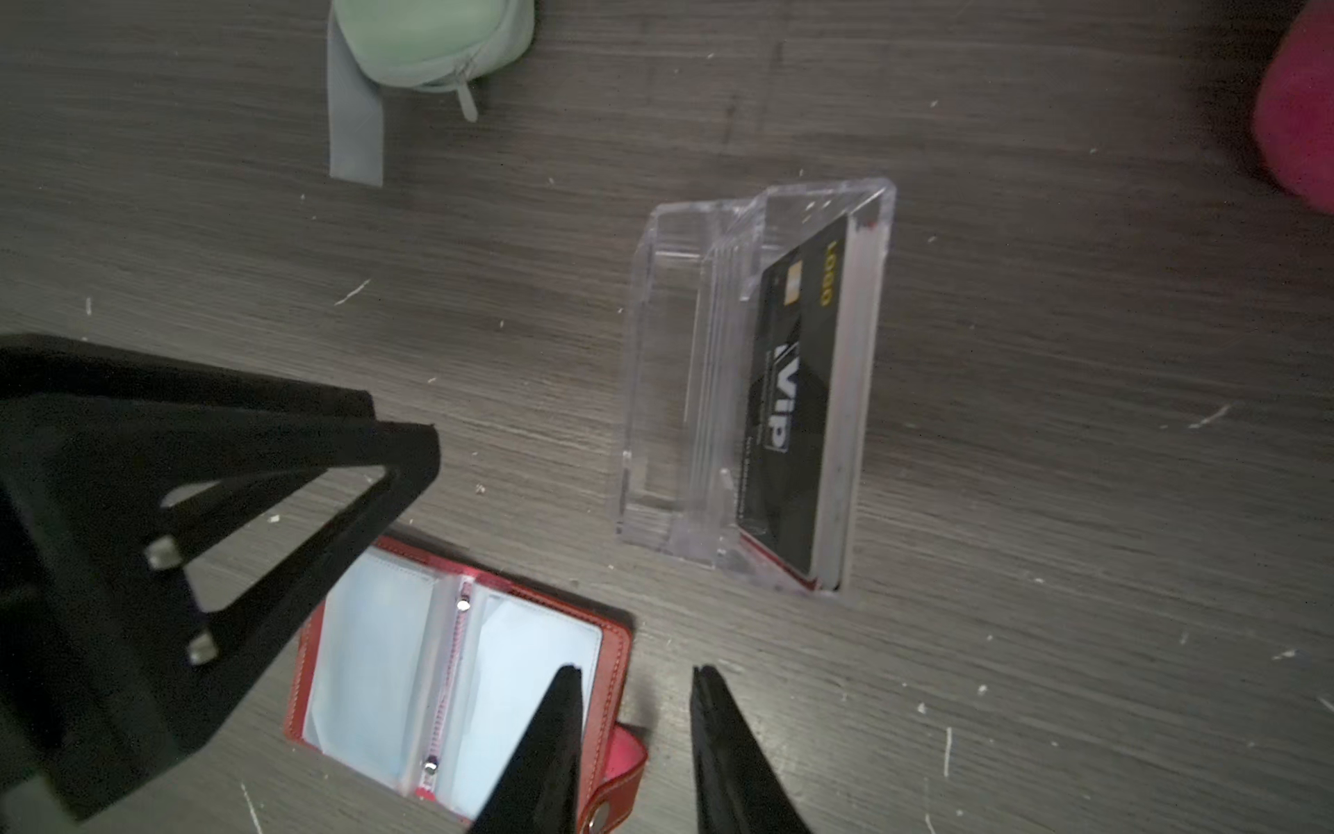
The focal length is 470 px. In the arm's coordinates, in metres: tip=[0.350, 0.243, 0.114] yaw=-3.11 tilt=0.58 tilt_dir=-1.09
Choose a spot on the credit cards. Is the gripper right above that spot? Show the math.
Credit cards: pixel (791, 404)
Spot straight below the gripper: (701, 565)
Error right in the picture ≈ 0.034 m
Error up in the picture ≈ 0.057 m
Picture right, in the arm's axes = (cos(yaw), sin(yaw)) = (cos(-3.11), sin(-3.11)) = (-1.000, -0.032)
Picture up, in the arm's axes = (-sin(yaw), cos(yaw)) = (0.032, -1.000)
Move = error right × picture right + error up × picture up = 0.034 × (-1.000, -0.032) + 0.057 × (0.032, -1.000) = (-0.032, -0.058) m
New position = tip + move = (0.350, 0.243) + (-0.032, -0.058) = (0.318, 0.185) m
Distance to move = √((-0.032)² + (-0.058)²) = 0.066 m
Lined up (within 0.02 m)? 0.066 ≥ 0.02, so no
